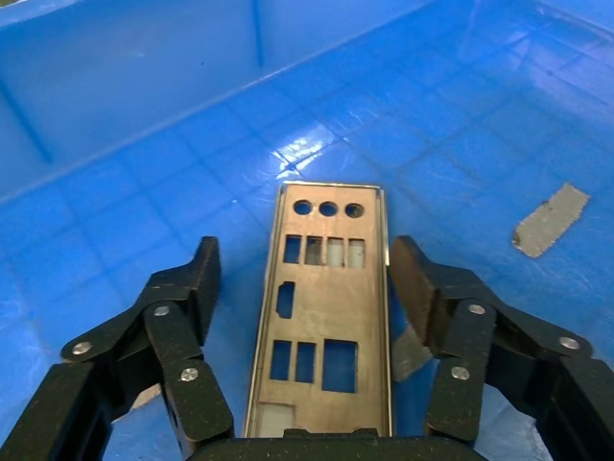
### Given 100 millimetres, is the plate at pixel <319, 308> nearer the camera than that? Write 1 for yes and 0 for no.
0

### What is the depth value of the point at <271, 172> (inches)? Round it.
10 inches

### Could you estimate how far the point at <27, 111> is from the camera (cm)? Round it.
21 centimetres

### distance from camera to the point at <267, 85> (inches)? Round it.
12 inches

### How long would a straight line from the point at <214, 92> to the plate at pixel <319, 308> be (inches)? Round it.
7 inches

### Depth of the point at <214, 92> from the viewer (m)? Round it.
0.28 metres

